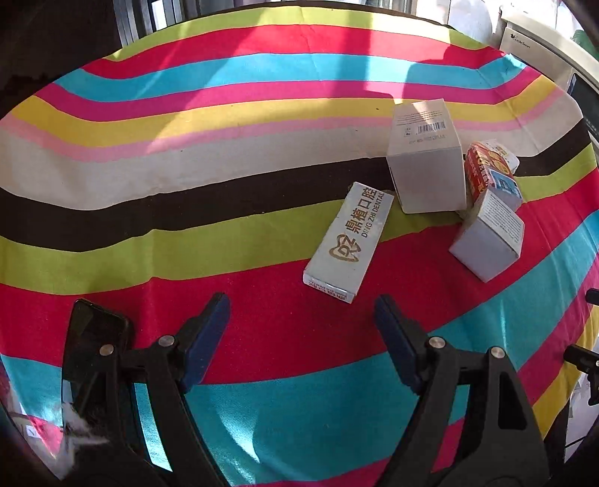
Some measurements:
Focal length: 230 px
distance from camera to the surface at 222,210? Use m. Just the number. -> 0.156
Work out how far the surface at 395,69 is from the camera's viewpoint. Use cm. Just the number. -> 25.7
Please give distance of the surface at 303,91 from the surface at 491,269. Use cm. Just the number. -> 25.5
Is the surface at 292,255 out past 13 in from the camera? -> Nope.
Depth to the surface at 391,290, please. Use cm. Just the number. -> 12.4
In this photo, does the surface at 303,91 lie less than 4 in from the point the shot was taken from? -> Nope.
